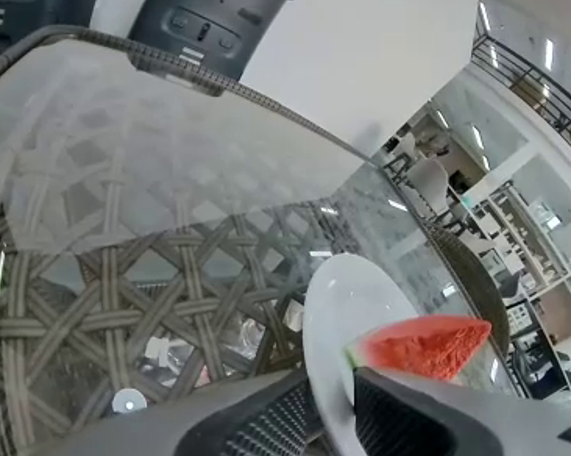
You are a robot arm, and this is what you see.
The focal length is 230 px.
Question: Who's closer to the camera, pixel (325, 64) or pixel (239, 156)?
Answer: Pixel (239, 156)

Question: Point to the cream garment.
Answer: No cream garment visible

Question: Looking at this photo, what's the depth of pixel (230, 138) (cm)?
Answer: Approx. 23.1 cm

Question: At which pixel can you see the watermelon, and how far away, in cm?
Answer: (425, 345), 11.1 cm

